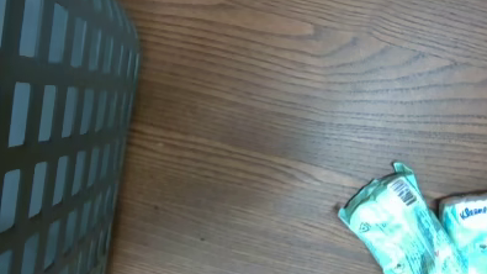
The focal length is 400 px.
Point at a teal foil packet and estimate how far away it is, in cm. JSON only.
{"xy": [387, 216], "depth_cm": 35.7}
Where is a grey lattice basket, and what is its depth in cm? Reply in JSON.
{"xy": [45, 64], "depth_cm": 17.0}
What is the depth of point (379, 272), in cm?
38.9
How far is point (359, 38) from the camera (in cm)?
35.9
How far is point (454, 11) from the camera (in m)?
0.355
